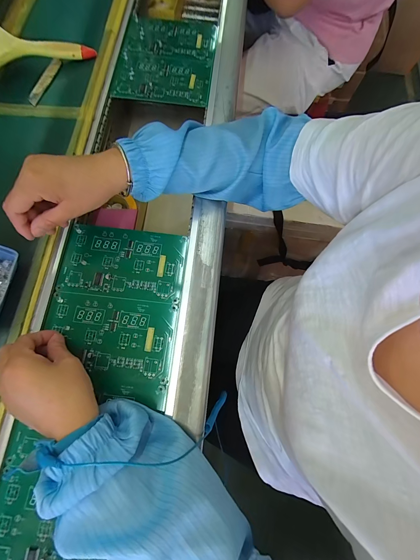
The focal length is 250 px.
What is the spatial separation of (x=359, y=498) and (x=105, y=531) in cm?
20.2

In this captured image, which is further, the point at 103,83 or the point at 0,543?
the point at 103,83

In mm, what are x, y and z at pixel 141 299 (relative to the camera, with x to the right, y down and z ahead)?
(-94, 26, 343)

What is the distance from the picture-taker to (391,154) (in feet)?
0.725

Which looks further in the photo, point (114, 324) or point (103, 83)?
point (103, 83)

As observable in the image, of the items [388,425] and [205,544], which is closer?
[388,425]

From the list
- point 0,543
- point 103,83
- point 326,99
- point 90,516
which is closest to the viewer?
point 90,516

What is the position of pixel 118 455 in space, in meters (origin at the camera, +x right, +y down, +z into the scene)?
(-0.083, 0.160, 0.227)

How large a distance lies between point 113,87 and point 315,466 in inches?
25.77

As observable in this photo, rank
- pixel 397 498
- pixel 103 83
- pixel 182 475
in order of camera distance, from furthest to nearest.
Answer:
pixel 103 83 > pixel 182 475 > pixel 397 498

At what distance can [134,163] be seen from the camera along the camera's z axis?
29.6cm

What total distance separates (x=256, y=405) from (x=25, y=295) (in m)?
0.384

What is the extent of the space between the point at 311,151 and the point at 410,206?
0.138 meters

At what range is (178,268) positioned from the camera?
14.05 inches

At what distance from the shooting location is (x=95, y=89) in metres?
0.446

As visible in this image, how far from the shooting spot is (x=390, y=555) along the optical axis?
0.155 metres

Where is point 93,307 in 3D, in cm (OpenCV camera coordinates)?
(-15.9, 3.7, 34.0)

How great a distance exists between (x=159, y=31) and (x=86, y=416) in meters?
0.739

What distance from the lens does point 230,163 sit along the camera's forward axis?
33.7cm

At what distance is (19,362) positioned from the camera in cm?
24.5

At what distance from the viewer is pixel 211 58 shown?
0.509 meters

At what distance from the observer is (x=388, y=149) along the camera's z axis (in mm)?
223

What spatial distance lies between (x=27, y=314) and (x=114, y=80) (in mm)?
457
